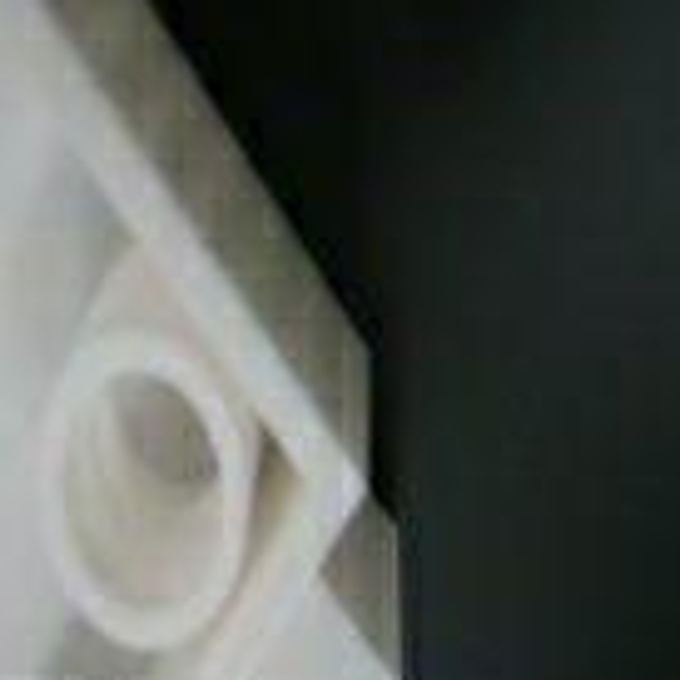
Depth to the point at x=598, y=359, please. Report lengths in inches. 6.0
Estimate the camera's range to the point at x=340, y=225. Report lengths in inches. 5.9
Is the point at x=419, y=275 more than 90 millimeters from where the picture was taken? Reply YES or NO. YES
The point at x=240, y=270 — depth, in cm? 12.6
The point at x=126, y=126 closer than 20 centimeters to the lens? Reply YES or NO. YES
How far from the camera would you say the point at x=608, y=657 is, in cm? 17.0
